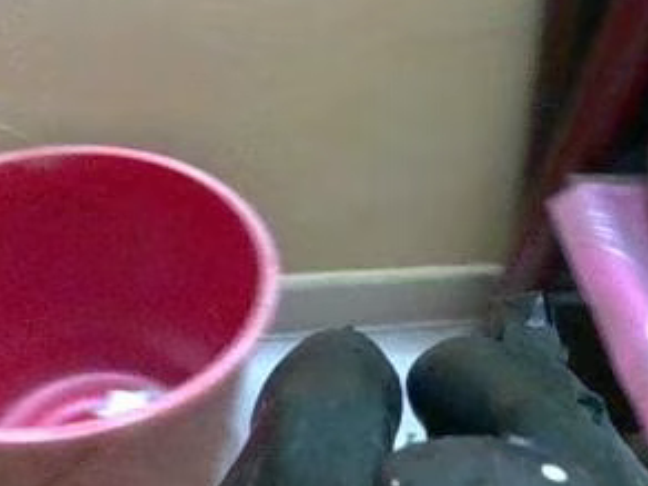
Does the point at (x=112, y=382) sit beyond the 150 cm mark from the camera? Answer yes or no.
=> No
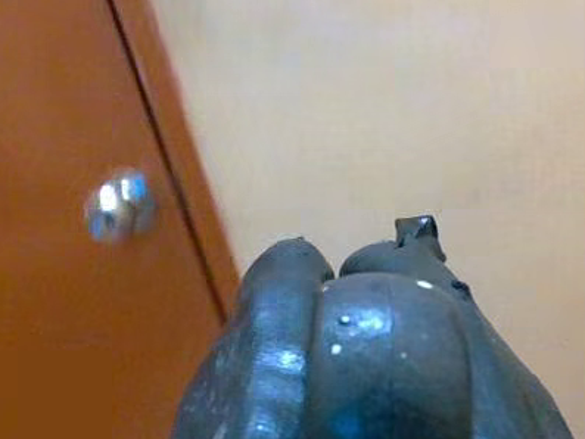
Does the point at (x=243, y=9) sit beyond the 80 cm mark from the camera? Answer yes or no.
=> No
